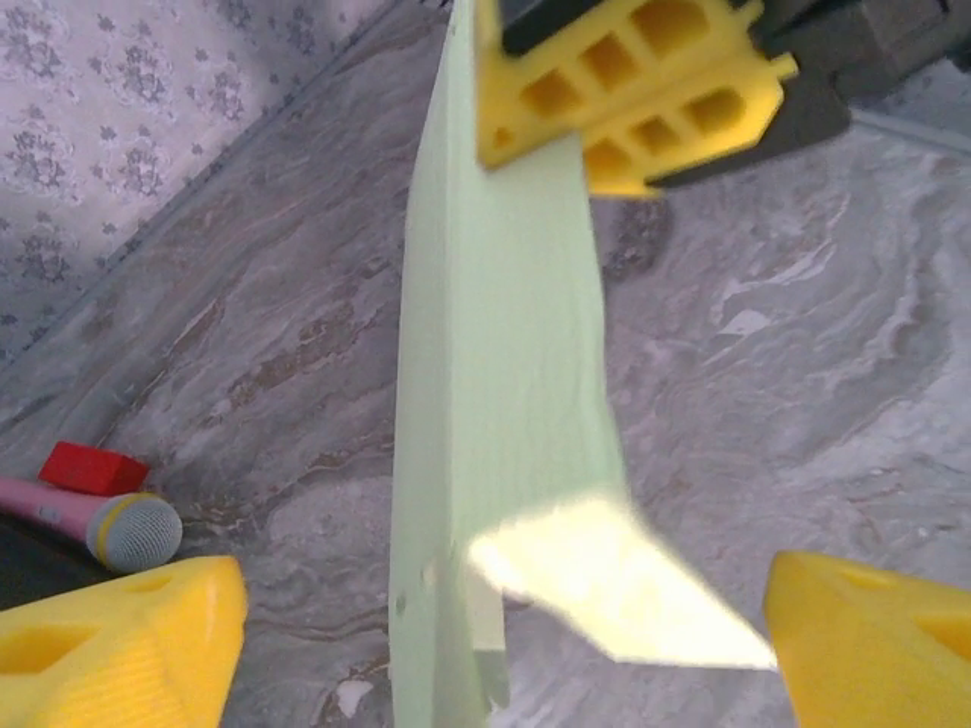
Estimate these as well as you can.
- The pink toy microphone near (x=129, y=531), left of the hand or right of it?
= left
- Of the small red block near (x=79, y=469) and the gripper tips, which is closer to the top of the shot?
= the small red block near (x=79, y=469)
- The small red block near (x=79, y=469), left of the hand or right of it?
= left
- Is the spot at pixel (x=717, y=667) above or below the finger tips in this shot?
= below
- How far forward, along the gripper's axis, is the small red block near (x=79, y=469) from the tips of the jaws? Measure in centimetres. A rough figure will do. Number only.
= 27
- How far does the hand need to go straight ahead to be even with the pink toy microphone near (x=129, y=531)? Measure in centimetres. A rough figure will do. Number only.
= 22
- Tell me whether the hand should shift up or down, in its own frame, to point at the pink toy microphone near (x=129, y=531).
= down
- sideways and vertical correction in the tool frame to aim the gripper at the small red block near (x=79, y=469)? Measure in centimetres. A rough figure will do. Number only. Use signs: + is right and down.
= -30, 18
